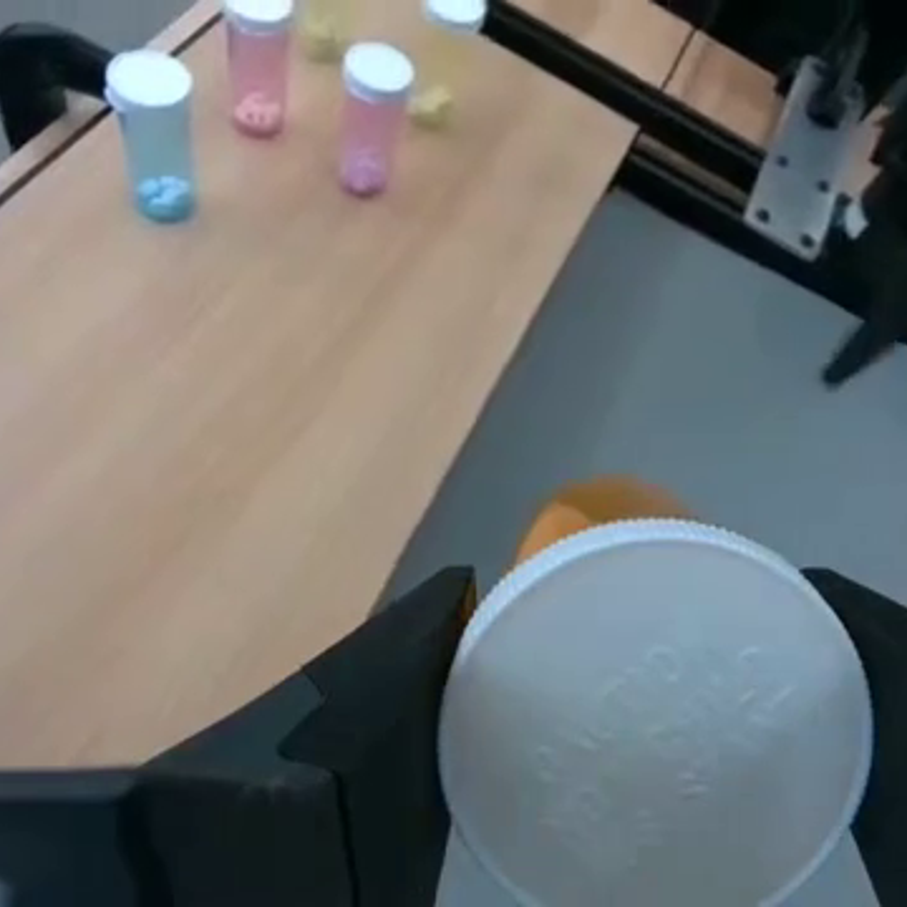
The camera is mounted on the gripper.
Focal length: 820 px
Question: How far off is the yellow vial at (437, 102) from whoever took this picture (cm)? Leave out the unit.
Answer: 38.6

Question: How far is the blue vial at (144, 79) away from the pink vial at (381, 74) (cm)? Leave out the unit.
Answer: 8.4

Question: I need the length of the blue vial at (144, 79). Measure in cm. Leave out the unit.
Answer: 6.4

